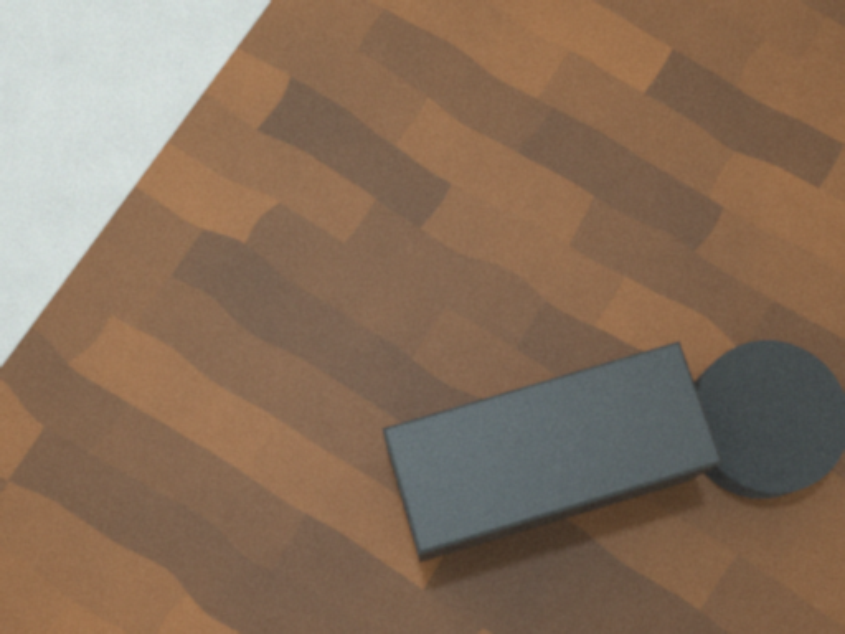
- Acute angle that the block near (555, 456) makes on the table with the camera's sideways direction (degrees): 17°
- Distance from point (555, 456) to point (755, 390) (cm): 9 cm
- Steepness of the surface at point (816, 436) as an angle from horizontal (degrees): 0°
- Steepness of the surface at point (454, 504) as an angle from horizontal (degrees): 0°
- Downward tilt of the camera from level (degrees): 76°
